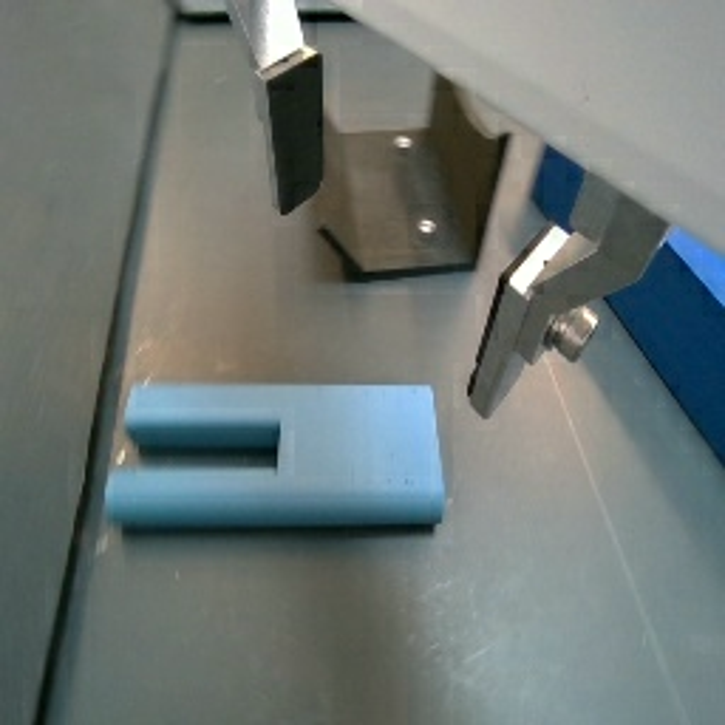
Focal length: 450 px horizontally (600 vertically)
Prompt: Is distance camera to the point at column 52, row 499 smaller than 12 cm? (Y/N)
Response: N

